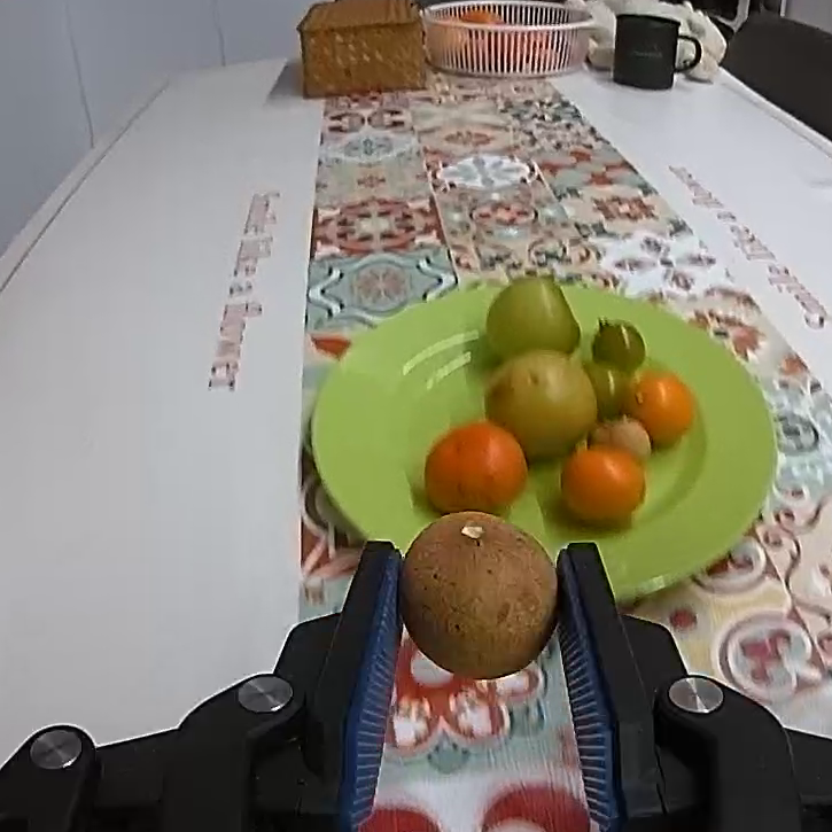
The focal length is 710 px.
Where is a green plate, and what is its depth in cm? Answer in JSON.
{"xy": [413, 378], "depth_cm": 36.2}
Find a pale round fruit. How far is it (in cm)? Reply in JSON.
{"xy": [541, 394], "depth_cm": 29.8}
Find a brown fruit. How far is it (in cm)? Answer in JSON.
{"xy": [476, 596], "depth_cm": 10.7}
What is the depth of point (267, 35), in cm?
169.0
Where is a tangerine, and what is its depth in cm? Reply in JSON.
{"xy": [476, 461], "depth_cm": 28.0}
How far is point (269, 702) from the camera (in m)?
0.07
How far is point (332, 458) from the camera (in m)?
0.30
